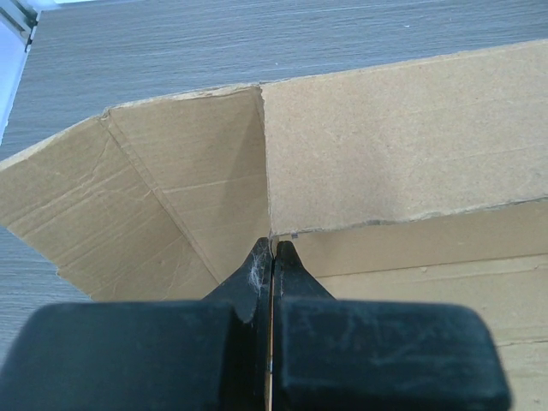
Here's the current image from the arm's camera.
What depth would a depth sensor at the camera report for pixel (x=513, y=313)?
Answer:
about 0.236m
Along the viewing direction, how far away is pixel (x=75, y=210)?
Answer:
about 0.148m
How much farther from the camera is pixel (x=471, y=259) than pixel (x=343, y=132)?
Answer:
about 0.136m
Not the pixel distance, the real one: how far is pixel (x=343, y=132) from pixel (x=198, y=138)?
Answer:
about 0.065m
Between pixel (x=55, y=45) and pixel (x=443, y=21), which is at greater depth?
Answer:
pixel (x=55, y=45)
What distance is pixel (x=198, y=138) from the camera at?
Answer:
about 0.147m
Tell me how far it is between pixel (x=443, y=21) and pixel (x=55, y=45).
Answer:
about 0.427m
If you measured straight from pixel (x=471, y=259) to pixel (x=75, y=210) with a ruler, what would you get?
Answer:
about 0.263m
